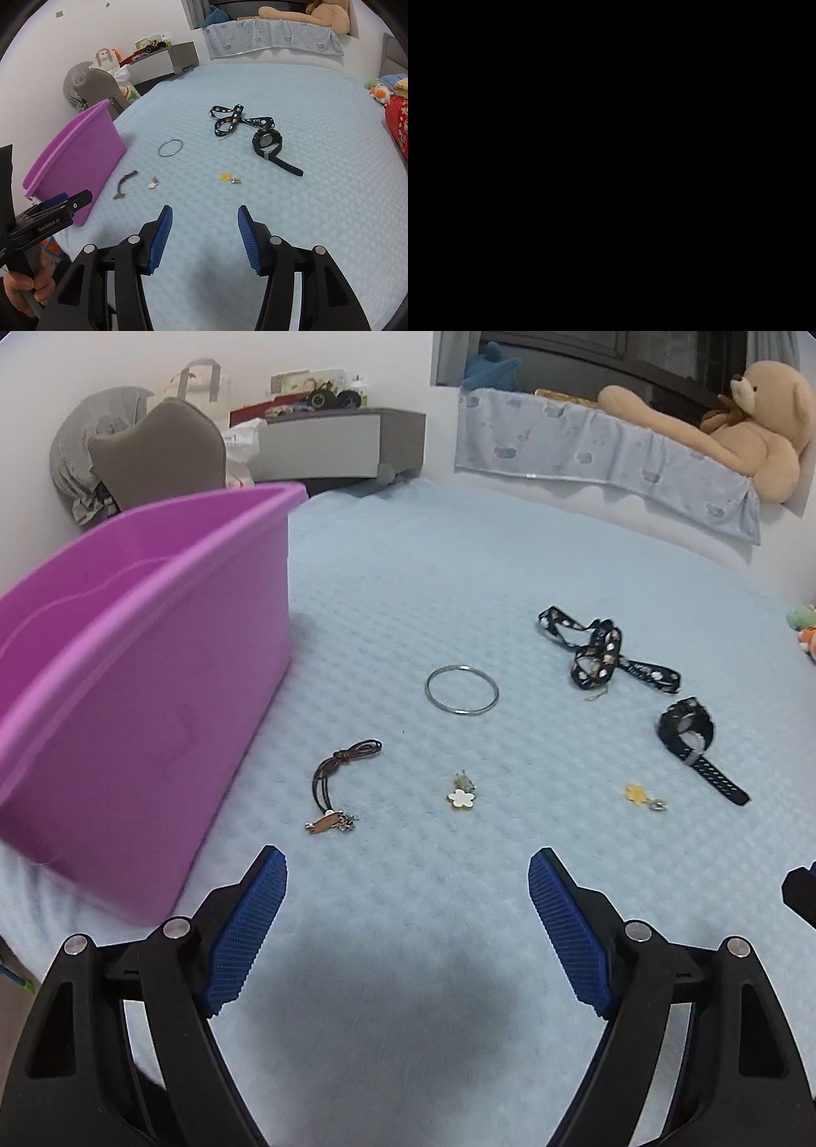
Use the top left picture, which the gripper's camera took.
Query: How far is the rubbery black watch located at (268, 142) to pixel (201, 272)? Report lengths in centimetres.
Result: 29.2
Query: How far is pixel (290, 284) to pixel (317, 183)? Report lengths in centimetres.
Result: 26.7
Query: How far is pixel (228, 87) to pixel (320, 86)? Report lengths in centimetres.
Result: 47.9
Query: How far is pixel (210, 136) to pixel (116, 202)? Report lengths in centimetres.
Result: 29.0
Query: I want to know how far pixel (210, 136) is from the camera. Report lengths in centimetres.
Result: 40.5
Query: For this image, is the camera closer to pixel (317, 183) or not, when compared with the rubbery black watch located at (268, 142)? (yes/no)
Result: yes
